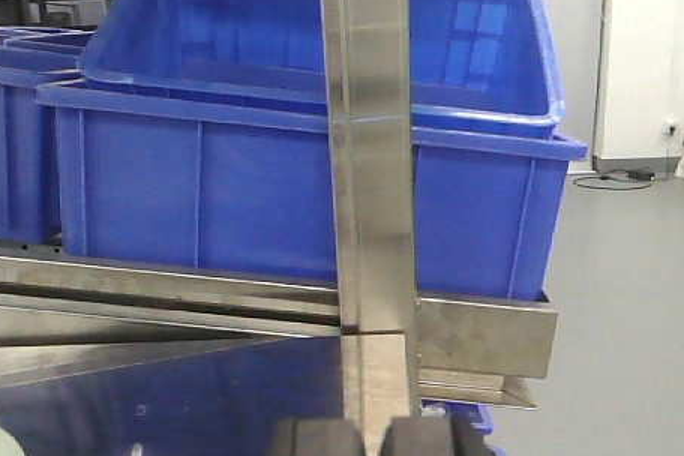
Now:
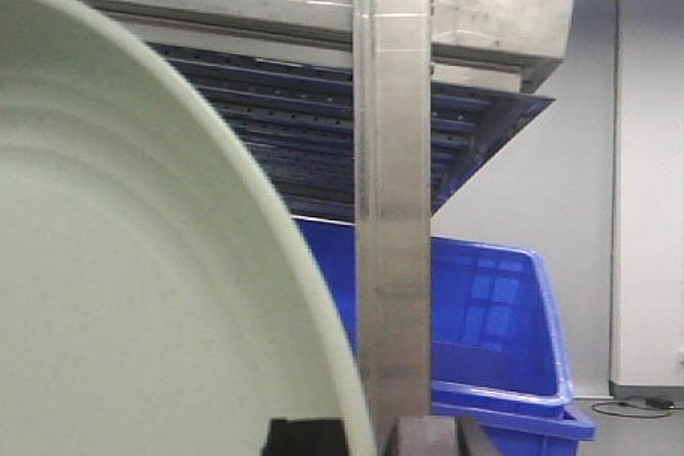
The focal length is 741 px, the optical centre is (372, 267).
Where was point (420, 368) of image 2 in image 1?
[399, 82]
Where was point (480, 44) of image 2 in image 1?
out of view
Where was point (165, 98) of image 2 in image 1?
out of view
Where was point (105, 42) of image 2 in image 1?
out of view
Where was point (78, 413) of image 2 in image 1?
out of view
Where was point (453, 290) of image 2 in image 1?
[435, 22]
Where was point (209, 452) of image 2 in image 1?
out of view
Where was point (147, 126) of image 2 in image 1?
out of view
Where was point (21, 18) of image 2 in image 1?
out of view
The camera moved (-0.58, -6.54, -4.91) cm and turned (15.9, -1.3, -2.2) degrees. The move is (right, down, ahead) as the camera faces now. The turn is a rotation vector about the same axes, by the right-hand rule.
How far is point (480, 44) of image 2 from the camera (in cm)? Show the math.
Same point in image 1: out of view, so can't triangulate
Depth by eye ≈ 65.6 cm
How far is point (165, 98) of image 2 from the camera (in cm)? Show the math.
Same point in image 1: out of view, so can't triangulate
Depth by eye ≈ 13.6 cm
